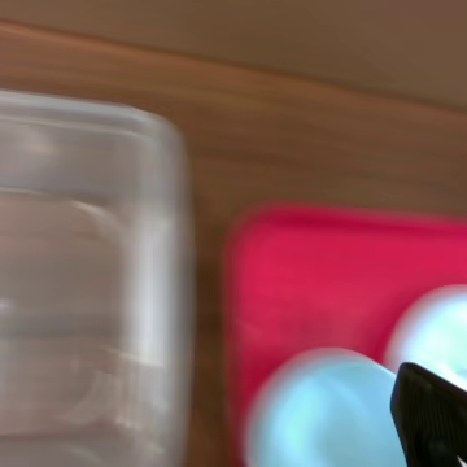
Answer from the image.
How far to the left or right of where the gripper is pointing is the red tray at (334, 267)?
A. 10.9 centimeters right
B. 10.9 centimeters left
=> A
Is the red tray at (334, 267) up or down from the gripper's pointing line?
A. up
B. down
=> B
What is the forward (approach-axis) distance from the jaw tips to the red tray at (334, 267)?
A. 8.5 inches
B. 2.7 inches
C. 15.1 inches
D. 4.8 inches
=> A
